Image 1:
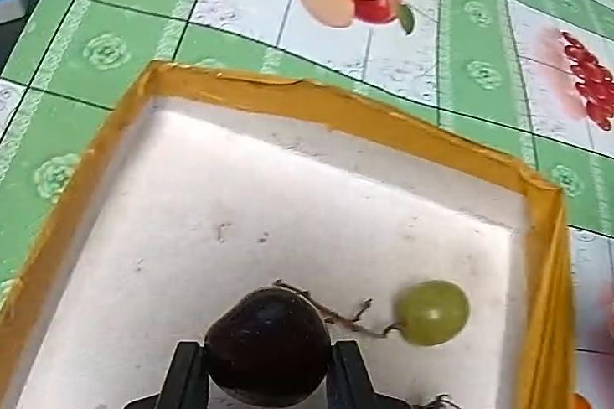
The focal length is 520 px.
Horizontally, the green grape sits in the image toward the right.
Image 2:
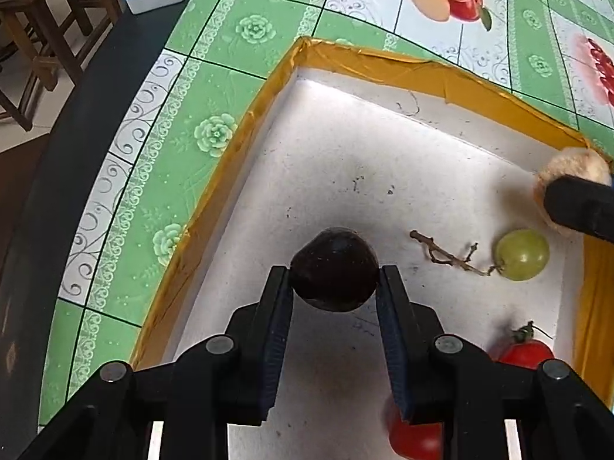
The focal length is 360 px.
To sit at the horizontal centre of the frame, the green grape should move left.
